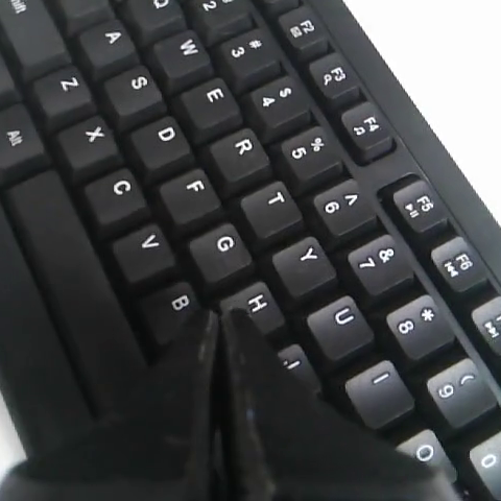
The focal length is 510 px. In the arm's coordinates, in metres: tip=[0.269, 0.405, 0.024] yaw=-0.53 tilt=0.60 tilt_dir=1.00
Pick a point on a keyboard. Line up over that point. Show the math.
Keyboard: at (140, 162)
Spot straight below the gripper: (215, 371)
Offset right in the picture ≈ -0.022 m
Offset up in the picture ≈ 0.058 m
Picture right, in the arm's axes = (cos(yaw), sin(yaw)) = (cos(-0.53), sin(-0.53)) = (0.863, -0.506)
Picture up, in the arm's axes = (-sin(yaw), cos(yaw)) = (0.506, 0.863)
Move = offset right * picture right + offset up * picture up = -0.022 * (0.863, -0.506) + 0.058 * (0.506, 0.863) = (0.010, 0.061) m
New position = tip + move = (0.269, 0.405) + (0.010, 0.061) = (0.279, 0.466) m
Distance to move = sqrt(0.010^2 + 0.061^2) = 0.062 m
Lined up already (within 0.02 m)? 0.062 >= 0.02, so no
